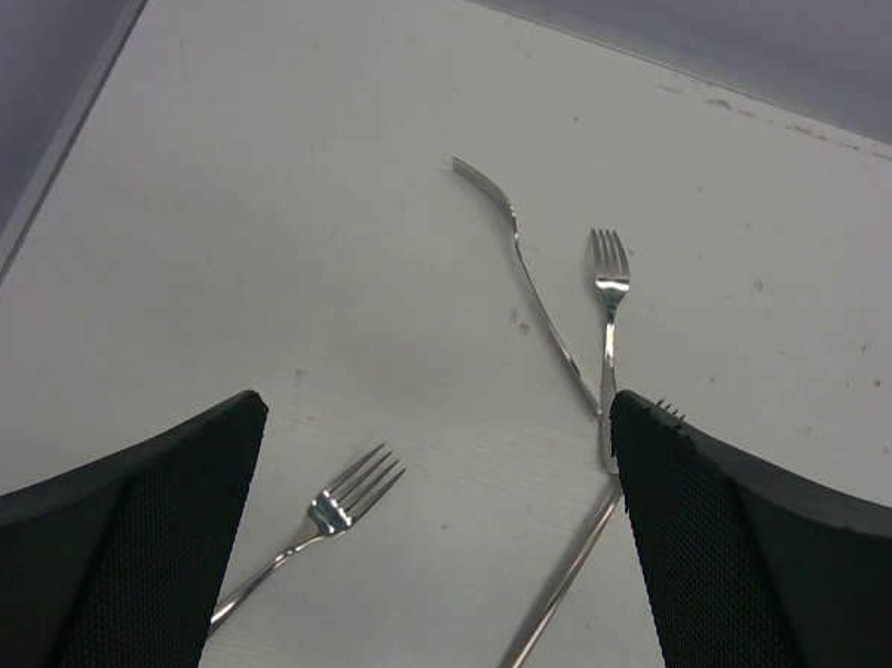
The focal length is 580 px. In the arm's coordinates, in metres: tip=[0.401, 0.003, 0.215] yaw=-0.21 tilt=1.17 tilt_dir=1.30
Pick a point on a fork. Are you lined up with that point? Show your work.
Fork: at (352, 493)
Going straight down, the gripper lands at: (391, 486)
Offset right in the image ~ -0.022 m
Offset up in the image ~ -0.005 m
Image right, in the arm's axes = (cos(yaw), sin(yaw)) = (cos(-0.21), sin(-0.21)) = (0.978, -0.208)
Image up, in the arm's axes = (-sin(yaw), cos(yaw)) = (0.208, 0.978)
Move = offset right * image right + offset up * image up = -0.022 * (0.978, -0.208) + (-0.005) * (0.208, 0.978) = (-0.023, 0.000) m
New position = tip + move = (0.401, 0.003) + (-0.023, 0.000) = (0.378, 0.003) m
Length of the move = sqrt((-0.023)**2 + 0.000**2) = 0.023 m
Lined up (within 0.02 m)? 0.023 >= 0.02, so no
